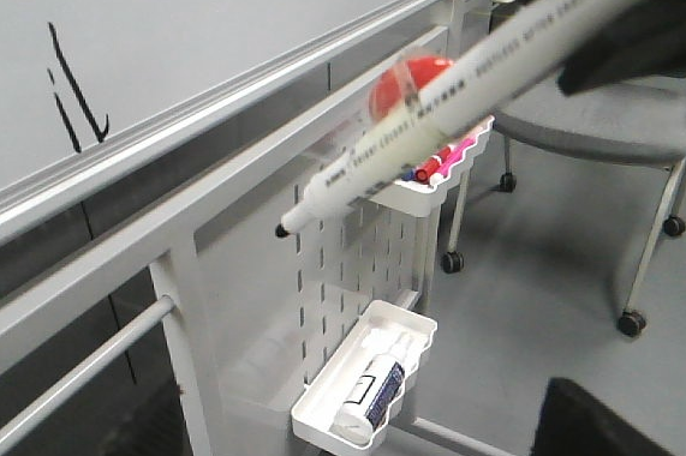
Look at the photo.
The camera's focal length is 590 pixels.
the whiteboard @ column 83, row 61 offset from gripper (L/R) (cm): 11.7 to the left
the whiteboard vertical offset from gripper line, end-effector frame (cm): 5.6 up
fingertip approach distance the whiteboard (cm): 17.2
